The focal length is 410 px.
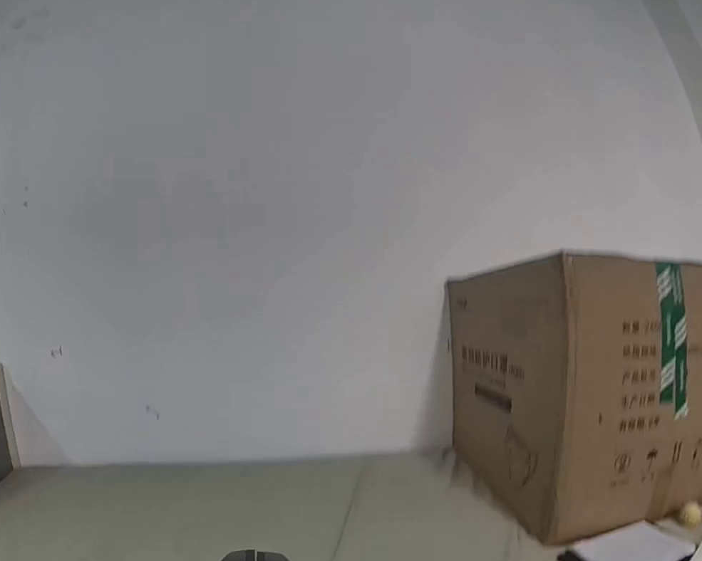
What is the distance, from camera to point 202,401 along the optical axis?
1110 millimetres

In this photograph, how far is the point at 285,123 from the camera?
48.06 inches

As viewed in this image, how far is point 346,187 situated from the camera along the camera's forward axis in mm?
1220

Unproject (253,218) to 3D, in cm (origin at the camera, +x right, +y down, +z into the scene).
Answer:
(-28.0, -18.9, 118.3)

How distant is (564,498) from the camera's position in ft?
1.91

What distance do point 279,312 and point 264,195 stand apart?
0.35m

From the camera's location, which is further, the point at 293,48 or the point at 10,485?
the point at 293,48

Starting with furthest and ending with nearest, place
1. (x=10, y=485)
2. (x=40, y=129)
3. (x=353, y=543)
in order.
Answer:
(x=40, y=129)
(x=10, y=485)
(x=353, y=543)

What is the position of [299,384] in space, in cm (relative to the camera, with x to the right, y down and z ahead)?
(-14.7, 30.3, 114.9)

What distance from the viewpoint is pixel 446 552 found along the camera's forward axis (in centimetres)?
57.4

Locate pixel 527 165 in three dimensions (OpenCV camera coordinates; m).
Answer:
(0.594, -0.402, 1.287)

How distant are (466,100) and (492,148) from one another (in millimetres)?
178

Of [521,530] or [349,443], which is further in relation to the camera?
[349,443]

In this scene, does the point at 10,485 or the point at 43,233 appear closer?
the point at 10,485

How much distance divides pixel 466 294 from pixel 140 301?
3.092 ft

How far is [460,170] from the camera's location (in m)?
1.26

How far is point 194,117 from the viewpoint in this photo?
1.20 meters

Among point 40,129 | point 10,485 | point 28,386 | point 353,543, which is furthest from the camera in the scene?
point 40,129

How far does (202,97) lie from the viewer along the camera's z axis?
1.21 metres

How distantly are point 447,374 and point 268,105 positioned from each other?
989 mm

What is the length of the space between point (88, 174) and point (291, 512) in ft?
3.96

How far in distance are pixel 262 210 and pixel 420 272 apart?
0.50 meters

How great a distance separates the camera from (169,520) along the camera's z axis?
678 mm
